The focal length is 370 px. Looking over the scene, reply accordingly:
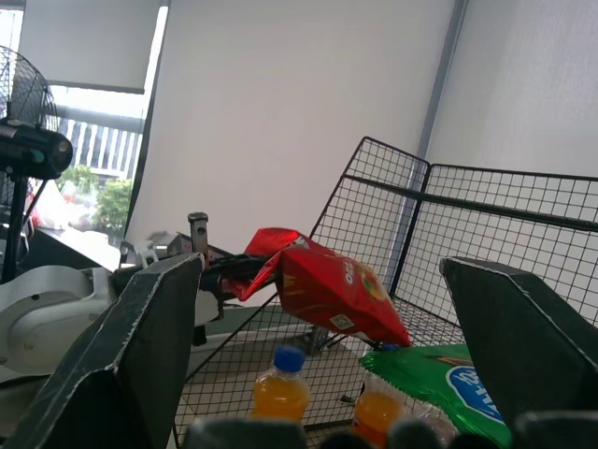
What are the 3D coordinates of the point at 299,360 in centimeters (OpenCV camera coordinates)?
(0.3, 13.0, 35.3)

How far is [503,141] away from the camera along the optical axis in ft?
2.570

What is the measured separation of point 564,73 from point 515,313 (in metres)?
0.855

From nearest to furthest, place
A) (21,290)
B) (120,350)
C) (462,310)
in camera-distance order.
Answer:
(120,350), (462,310), (21,290)

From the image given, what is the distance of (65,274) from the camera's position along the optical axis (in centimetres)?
27.9

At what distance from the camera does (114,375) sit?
2.29 inches

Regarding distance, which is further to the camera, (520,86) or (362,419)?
(520,86)

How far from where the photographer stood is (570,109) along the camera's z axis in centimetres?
69.1

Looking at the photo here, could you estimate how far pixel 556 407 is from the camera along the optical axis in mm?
63

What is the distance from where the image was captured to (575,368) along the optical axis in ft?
0.198

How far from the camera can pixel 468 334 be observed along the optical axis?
0.291ft

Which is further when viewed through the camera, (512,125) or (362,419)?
(512,125)

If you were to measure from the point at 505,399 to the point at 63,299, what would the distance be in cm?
27.5

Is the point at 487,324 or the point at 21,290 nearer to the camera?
the point at 487,324

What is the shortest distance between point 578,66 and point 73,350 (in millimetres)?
909

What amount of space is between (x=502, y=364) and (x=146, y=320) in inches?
2.80

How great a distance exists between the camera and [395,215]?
2.640 ft

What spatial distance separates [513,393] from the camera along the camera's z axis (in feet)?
0.240

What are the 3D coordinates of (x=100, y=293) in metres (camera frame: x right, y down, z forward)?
(-0.144, 0.050, 0.270)

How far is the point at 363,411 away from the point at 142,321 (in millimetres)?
405

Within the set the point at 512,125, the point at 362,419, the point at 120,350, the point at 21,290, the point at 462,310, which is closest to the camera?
the point at 120,350

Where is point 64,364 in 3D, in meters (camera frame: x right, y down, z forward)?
(-0.038, 0.023, 0.060)

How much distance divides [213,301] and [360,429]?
0.243m
